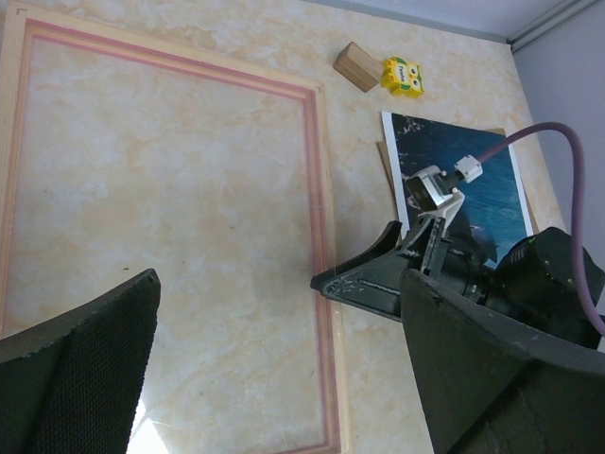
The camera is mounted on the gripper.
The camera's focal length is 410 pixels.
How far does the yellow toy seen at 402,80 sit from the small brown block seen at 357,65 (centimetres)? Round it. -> 9
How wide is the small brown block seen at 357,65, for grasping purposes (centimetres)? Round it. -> 4
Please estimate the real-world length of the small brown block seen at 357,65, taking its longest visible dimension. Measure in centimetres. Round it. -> 6
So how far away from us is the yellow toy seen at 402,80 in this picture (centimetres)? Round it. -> 59
